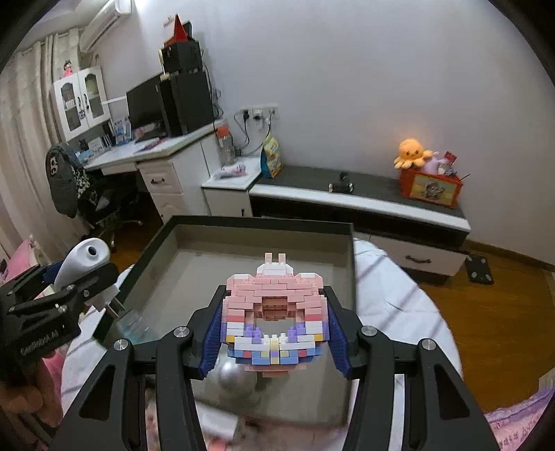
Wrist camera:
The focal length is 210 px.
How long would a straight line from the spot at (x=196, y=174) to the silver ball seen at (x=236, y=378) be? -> roughly 114.9 cm
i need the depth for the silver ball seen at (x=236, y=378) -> roughly 15.4 cm
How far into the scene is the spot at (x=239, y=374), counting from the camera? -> roughly 15.7 cm
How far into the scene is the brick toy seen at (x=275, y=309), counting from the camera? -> roughly 9.7 cm
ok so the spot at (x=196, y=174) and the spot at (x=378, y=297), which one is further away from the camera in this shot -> the spot at (x=196, y=174)
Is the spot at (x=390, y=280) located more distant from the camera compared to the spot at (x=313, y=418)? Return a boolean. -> true
